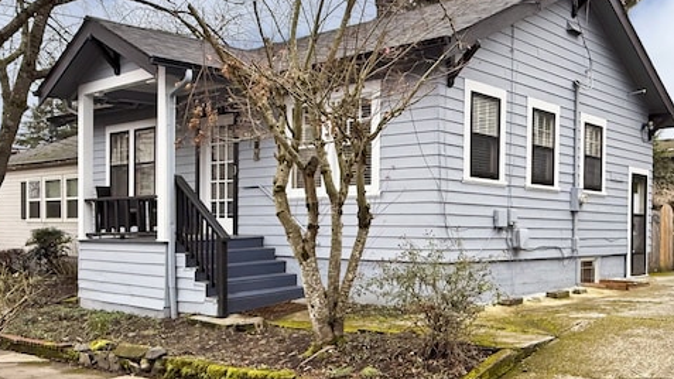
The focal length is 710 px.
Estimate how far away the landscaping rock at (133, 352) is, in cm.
743.4
